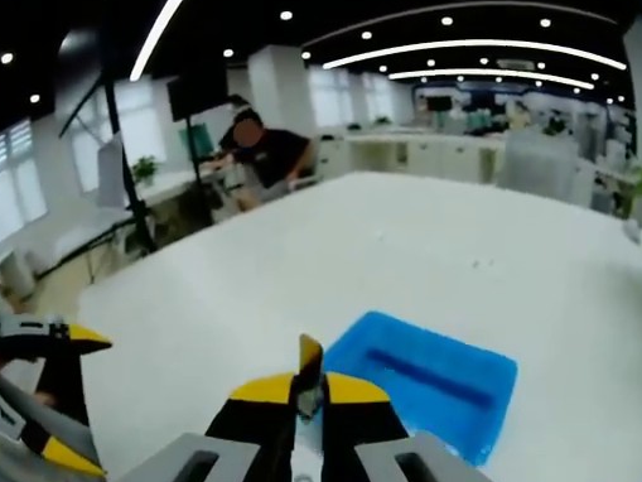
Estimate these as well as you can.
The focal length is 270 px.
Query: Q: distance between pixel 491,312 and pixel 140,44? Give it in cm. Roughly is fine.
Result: Approximately 419 centimetres
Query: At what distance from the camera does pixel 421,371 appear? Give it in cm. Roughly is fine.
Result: Approximately 25 centimetres
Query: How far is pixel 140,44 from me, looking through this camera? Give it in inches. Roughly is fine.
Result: Approximately 86 inches
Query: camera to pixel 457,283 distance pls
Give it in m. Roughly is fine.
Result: Approximately 0.38 metres
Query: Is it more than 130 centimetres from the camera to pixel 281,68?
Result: Yes
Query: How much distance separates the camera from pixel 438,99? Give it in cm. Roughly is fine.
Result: Approximately 399 centimetres
